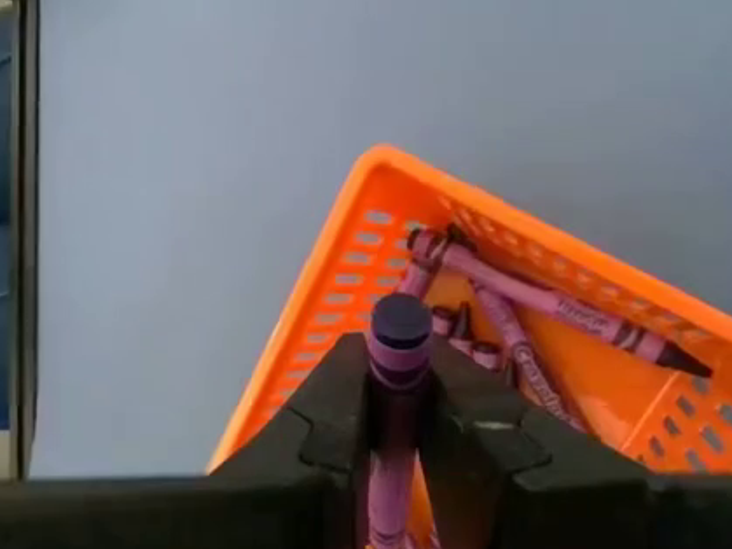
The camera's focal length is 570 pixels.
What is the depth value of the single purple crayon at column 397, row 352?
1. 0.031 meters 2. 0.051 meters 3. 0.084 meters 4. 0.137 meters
3.
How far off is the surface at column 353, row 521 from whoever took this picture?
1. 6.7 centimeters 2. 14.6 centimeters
1.
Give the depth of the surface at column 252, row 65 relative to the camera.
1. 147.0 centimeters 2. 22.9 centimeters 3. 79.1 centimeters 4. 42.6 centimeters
2.
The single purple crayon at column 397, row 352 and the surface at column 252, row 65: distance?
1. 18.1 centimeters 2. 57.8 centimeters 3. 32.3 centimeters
1.
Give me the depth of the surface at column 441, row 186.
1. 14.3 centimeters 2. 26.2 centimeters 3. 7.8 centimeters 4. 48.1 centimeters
1.
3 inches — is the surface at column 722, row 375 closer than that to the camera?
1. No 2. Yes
1.
